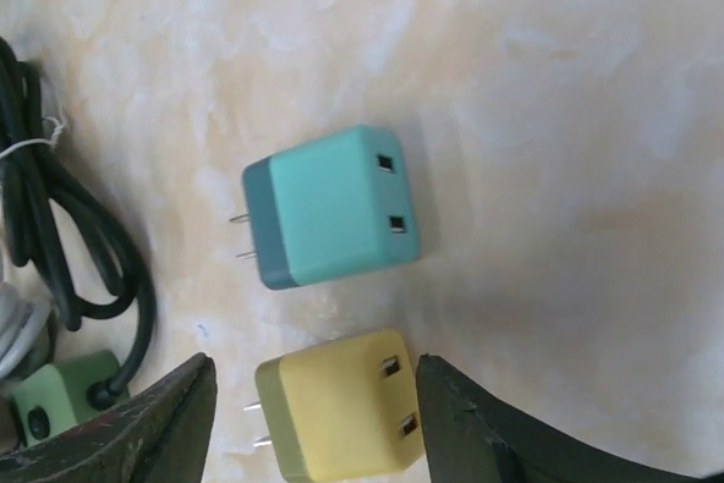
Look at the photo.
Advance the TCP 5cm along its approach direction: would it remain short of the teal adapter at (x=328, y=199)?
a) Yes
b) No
b) No
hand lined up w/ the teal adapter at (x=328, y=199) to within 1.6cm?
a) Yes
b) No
b) No
